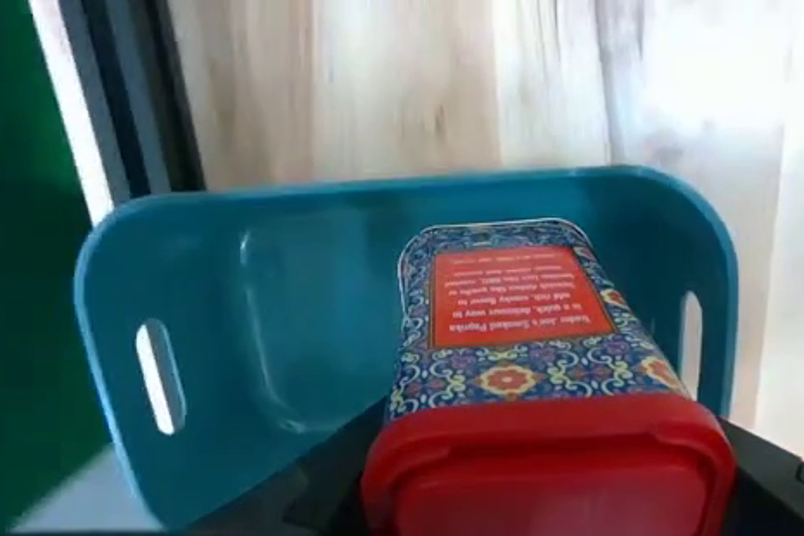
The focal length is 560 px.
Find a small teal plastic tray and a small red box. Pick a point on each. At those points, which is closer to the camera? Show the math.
Small teal plastic tray: at (255, 268), depth ≈ 18.3 cm
Small red box: at (547, 484), depth ≈ 6.6 cm
Depths: 6.6 < 18.3
Closer to the camera: small red box
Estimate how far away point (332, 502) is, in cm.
6.5
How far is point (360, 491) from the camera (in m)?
0.071
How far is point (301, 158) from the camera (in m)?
0.179
